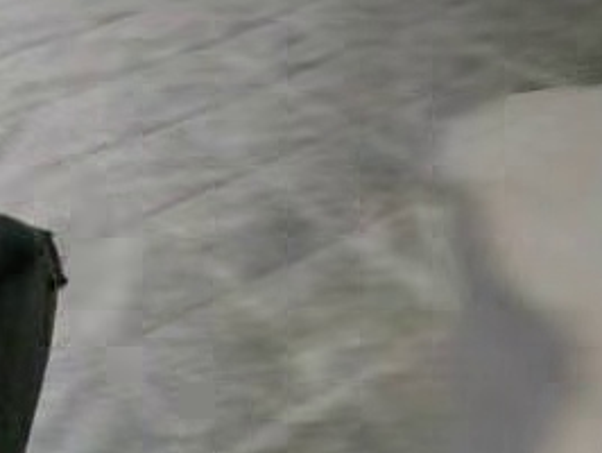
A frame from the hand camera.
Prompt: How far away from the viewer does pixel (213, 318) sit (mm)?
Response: 590 mm

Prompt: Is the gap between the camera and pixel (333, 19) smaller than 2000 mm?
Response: Yep

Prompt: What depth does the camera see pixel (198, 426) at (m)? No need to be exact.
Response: 0.53 m

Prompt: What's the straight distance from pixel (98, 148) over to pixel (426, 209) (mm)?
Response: 264 mm

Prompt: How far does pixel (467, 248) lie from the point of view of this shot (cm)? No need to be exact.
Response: 49 cm

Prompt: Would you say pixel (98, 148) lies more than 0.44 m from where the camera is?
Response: Yep

